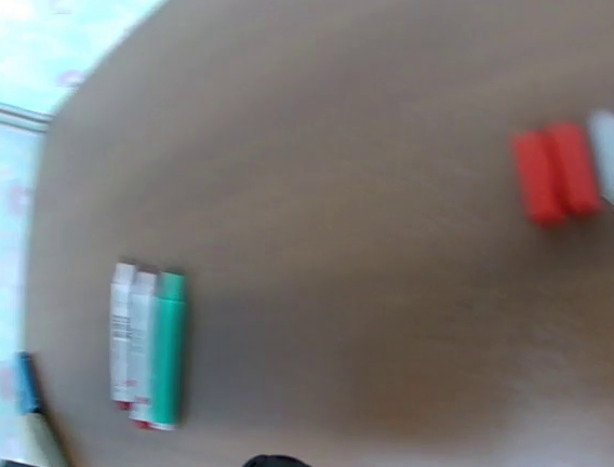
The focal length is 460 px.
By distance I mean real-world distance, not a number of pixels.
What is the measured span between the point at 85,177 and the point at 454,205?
44.4cm

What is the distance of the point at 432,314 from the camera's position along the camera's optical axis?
0.208 m

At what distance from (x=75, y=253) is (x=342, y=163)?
14.49 inches

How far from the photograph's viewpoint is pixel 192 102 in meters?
0.374

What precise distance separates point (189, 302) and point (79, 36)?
47.7 cm

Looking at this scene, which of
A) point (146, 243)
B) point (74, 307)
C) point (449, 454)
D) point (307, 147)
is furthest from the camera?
point (74, 307)

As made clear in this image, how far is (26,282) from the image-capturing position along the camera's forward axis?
0.603m

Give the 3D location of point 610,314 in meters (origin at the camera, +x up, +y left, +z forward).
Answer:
(-0.030, -0.128, 0.155)

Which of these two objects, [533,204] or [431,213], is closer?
[533,204]

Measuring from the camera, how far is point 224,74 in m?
0.352

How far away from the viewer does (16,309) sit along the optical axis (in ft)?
2.103

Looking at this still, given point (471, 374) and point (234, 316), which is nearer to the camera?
point (471, 374)

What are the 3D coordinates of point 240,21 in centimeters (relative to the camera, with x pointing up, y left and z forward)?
(18.3, 5.5, 35.6)

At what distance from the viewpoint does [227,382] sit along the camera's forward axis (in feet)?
0.932

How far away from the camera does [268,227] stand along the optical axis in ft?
0.937

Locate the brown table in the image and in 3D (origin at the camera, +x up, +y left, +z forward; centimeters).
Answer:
(354, 275), at (-2.2, -2.5, 24.0)

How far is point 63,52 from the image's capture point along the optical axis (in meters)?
0.574

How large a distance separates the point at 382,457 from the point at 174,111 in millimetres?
328
